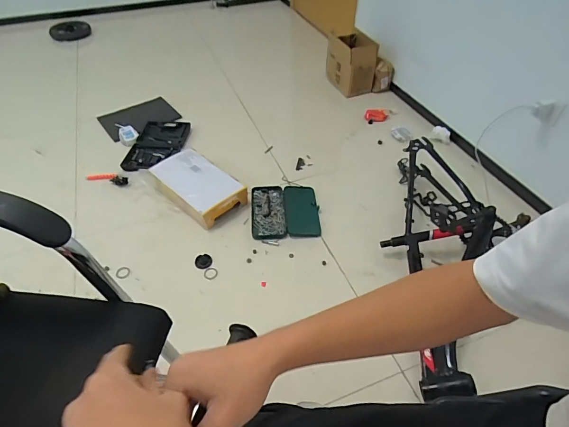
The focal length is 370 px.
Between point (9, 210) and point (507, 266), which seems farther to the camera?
point (9, 210)

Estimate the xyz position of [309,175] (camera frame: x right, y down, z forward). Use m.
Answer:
(0.104, -0.156, 1.504)

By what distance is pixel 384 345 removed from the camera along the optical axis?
1.171 feet

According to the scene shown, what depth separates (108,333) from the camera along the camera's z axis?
1.841 ft

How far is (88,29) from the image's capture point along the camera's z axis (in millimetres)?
2349

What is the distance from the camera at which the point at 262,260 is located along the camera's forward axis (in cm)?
120.0

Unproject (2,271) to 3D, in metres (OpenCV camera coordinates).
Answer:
(-0.887, 0.182, 1.154)

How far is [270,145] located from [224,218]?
441 mm

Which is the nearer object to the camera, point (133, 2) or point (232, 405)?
point (232, 405)

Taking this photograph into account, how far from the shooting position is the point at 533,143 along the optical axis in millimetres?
1297

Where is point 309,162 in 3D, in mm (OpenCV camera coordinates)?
(105, -213, 1549)

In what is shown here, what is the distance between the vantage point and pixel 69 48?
233.4 cm

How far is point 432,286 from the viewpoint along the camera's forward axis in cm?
35.9

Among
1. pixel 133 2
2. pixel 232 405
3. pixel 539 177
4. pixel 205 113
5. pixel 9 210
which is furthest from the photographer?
pixel 133 2

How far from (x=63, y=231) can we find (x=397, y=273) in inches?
36.49

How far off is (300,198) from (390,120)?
684 mm

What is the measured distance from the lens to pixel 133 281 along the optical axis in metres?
1.13

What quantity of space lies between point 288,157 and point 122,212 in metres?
0.68

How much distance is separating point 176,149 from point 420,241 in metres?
1.06

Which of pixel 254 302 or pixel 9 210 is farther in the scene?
pixel 254 302

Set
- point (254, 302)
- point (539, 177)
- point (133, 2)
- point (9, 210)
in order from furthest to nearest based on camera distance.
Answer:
1. point (133, 2)
2. point (539, 177)
3. point (254, 302)
4. point (9, 210)

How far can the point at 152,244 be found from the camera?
4.081 ft

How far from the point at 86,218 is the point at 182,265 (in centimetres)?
48.9
